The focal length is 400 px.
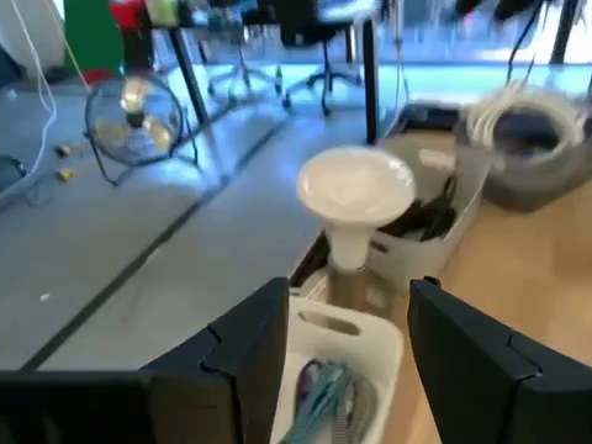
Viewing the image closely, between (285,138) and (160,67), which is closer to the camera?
(285,138)

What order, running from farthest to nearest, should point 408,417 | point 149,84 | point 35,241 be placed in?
point 149,84
point 35,241
point 408,417

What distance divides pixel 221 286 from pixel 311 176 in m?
1.461

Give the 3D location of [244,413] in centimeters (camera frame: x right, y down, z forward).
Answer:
(-0.8, 3.1, 6.4)

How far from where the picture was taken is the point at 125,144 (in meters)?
2.572

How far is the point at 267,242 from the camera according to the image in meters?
1.893

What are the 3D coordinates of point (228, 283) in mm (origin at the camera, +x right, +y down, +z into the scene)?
(-285, 262, 1720)

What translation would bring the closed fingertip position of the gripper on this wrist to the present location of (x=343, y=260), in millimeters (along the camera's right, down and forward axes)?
(29, 15, 251)

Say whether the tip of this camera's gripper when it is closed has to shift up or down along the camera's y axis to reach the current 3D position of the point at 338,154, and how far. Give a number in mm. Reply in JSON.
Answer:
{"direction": "up", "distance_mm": 76}

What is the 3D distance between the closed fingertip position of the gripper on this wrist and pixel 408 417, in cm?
27.5

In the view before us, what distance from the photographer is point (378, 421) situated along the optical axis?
0.303 meters

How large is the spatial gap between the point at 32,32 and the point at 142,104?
2748 mm

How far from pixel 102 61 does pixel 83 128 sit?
1068 mm

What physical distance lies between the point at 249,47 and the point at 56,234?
7.481ft

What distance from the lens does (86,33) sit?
12.697ft

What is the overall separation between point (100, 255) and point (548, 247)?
2005mm

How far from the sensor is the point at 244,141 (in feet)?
9.170

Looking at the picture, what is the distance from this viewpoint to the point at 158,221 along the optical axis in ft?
7.116

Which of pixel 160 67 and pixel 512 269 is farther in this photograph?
pixel 160 67

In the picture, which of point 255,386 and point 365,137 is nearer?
point 255,386

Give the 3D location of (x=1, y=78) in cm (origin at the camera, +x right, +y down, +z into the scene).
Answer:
(-308.9, -151.1, 428.2)

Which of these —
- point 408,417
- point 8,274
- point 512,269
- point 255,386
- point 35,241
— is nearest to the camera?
point 255,386

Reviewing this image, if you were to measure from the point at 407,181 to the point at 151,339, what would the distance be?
1.462 m

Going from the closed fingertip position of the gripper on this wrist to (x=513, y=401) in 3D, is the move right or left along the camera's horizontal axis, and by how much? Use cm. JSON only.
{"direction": "right", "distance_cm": 1.8}

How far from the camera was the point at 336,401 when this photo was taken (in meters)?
0.329

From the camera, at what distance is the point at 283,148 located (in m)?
2.624

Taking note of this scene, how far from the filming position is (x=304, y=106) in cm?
311.7
